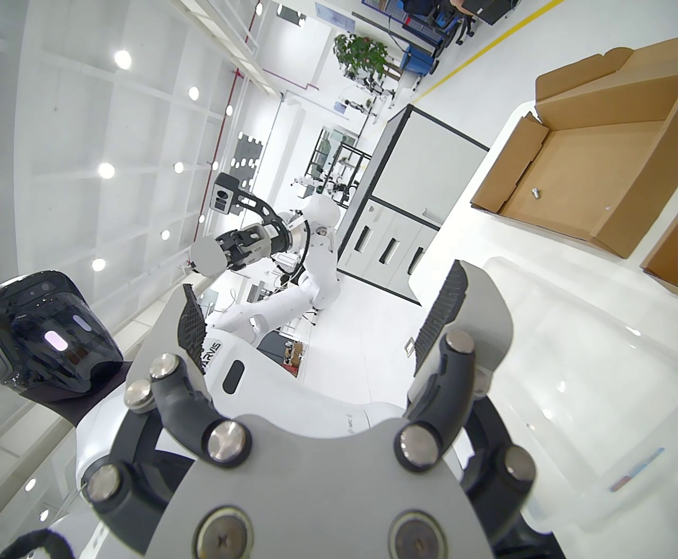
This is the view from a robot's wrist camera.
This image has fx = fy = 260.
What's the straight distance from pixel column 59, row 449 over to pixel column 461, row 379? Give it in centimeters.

About 542.0 centimeters.

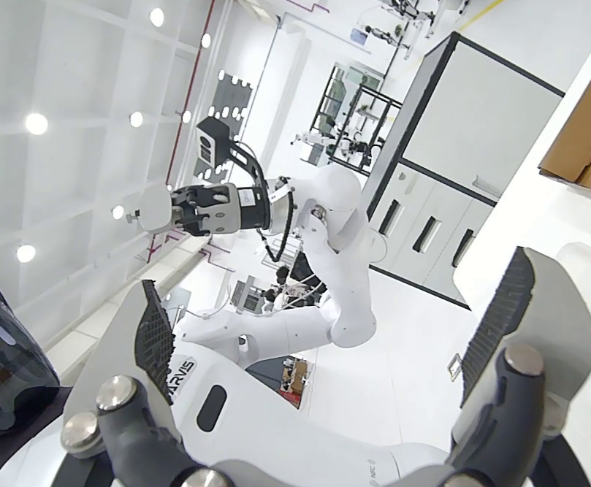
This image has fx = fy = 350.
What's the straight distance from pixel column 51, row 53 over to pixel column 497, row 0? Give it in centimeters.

About 467.2 centimeters.

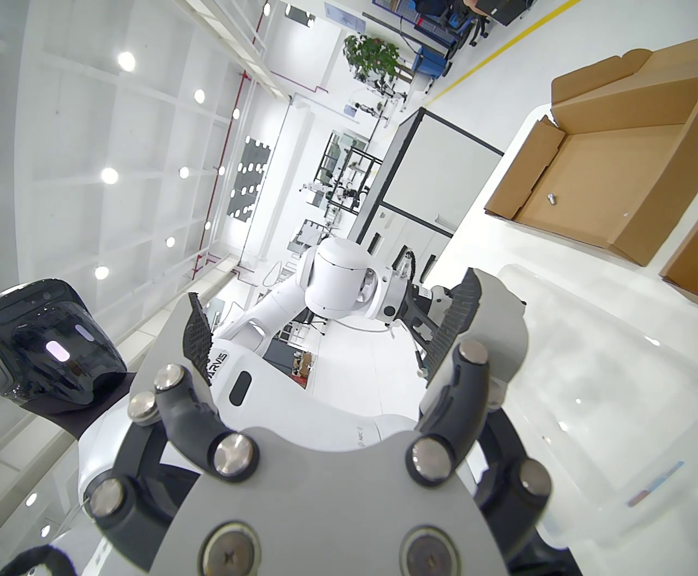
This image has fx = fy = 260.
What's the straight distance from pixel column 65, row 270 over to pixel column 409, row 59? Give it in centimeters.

About 639.4 centimeters.

